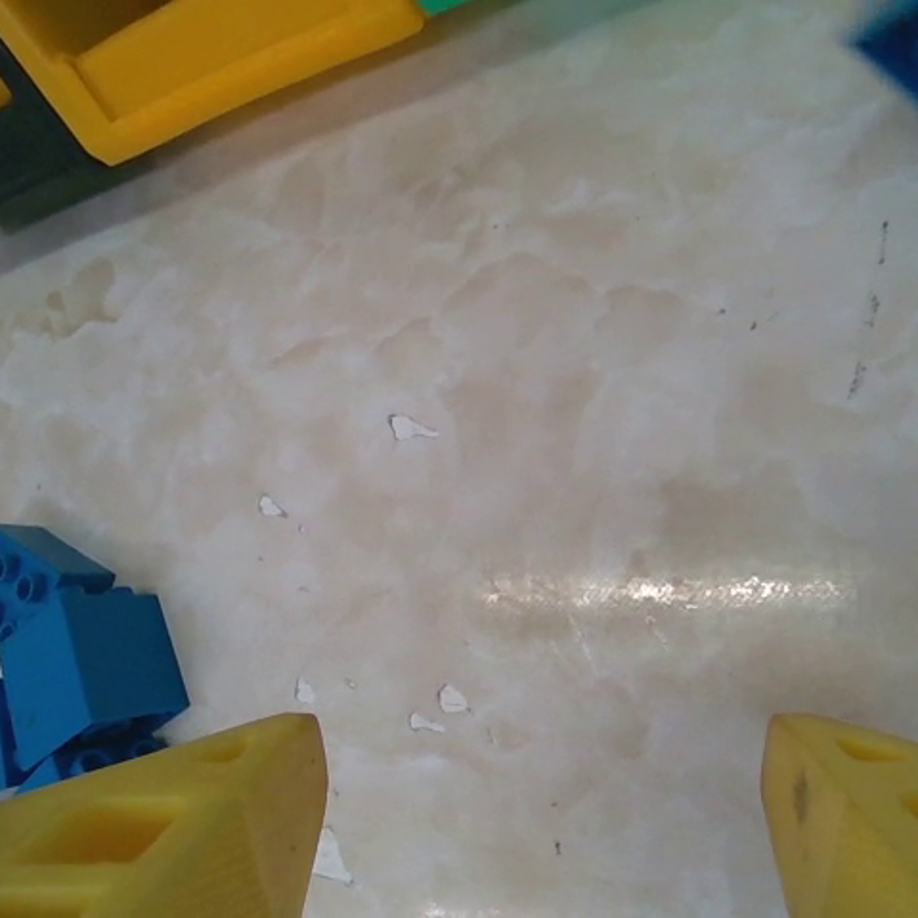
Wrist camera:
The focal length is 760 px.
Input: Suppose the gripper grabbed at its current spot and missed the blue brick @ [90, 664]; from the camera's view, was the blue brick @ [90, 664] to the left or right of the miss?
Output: left
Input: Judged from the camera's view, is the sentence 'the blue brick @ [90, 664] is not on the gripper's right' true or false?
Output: true
